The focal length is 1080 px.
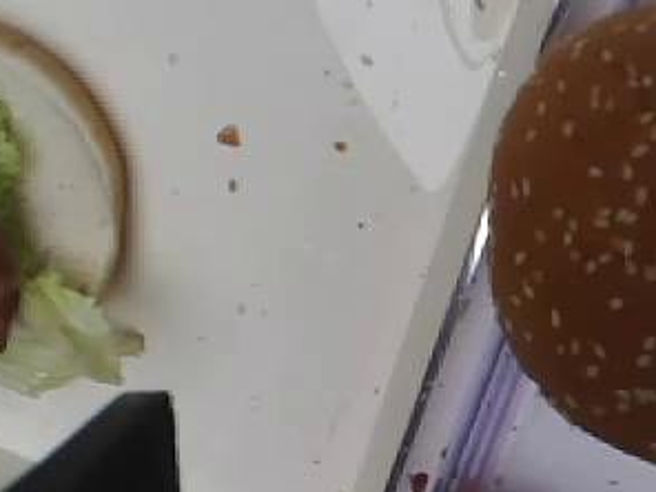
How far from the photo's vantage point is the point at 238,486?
1.015ft

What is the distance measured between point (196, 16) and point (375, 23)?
43mm

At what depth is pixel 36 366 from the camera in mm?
286

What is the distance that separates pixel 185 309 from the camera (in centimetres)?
29.1

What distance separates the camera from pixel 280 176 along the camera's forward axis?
268 mm

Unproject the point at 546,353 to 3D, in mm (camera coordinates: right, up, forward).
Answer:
(39, -19, 190)

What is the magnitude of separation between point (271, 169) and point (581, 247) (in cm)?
10.7

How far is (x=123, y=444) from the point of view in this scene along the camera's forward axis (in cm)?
11.3

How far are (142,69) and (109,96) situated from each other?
1.2 cm

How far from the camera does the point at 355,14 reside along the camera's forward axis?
0.812ft

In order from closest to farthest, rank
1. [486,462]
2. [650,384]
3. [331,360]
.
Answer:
[486,462], [650,384], [331,360]

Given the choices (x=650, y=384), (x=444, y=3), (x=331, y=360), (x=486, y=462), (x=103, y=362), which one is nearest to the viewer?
(x=486, y=462)

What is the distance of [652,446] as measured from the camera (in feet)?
0.580

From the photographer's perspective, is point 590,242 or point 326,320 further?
point 326,320

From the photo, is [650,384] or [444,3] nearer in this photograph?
[650,384]

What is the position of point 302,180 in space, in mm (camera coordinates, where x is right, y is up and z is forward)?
(-6, 16, 267)

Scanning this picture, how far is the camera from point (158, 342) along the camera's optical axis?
0.297m

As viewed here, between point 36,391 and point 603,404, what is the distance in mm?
163

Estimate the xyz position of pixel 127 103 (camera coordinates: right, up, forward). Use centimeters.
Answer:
(-4.9, 3.5, 27.2)

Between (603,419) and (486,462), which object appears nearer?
(486,462)

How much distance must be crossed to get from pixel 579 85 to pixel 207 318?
0.136 meters

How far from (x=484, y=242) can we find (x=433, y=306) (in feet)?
0.071

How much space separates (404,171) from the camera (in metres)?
0.259
